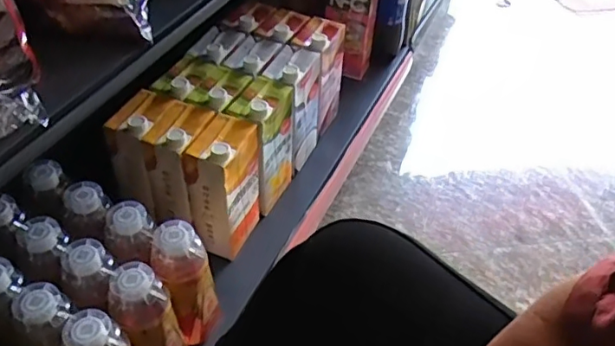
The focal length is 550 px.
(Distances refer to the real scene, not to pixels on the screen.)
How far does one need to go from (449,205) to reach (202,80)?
594 mm

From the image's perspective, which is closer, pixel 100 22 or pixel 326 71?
pixel 100 22

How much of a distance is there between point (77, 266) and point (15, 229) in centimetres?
13.1

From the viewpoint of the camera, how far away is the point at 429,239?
1.10 meters

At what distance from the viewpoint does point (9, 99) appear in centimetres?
39.3

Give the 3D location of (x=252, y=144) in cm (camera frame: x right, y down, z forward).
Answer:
(-7.8, -4.0, 78.5)

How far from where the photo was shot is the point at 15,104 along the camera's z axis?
1.292 feet

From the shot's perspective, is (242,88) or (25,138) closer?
(25,138)

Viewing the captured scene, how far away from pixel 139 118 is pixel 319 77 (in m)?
0.33

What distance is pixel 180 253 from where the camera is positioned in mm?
638

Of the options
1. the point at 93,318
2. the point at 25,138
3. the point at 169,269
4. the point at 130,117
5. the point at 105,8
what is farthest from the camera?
the point at 130,117

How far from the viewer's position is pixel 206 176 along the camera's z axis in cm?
74.2

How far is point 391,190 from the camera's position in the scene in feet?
3.90

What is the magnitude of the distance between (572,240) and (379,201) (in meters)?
0.39

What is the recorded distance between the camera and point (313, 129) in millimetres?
1023

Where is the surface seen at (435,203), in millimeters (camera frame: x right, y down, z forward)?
(270, 65, 1168)

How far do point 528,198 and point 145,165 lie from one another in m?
0.81

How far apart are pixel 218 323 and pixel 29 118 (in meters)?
0.44

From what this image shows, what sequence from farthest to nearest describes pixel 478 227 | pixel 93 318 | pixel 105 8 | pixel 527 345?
pixel 478 227 > pixel 93 318 > pixel 105 8 > pixel 527 345

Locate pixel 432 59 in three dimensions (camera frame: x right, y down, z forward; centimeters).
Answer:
(37.0, -33.7, 163.6)

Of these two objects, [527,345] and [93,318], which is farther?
[93,318]

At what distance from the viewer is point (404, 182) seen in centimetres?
121.3

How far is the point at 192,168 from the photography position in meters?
0.74
